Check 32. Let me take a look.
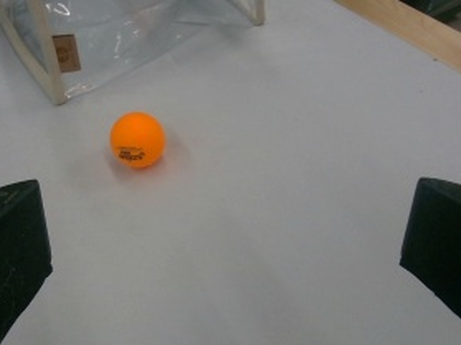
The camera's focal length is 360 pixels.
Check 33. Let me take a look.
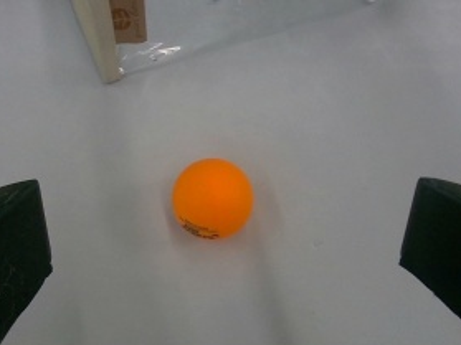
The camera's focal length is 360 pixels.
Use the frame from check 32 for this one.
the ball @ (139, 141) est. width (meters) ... 0.038
